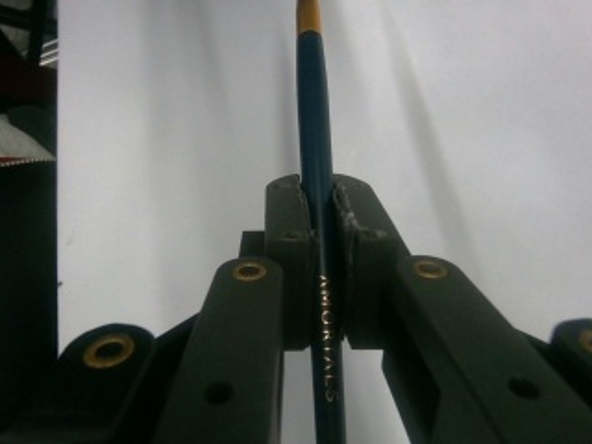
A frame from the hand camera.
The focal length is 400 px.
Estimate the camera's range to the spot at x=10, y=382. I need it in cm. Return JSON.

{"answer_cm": 16.2}

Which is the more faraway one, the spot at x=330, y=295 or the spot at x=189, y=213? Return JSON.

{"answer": "spot at x=189, y=213"}

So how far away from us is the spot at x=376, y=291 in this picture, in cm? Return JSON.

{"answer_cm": 7.6}

